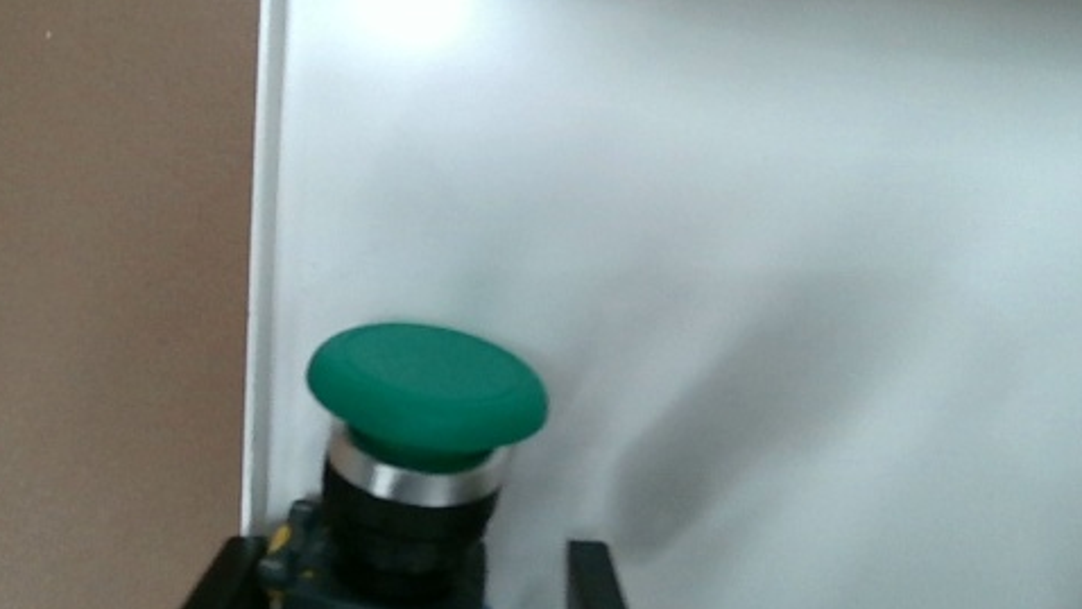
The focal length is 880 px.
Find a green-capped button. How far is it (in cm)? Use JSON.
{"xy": [426, 395], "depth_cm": 13.8}
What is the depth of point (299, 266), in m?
0.156
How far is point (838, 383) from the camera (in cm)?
15.6
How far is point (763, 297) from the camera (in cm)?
15.4
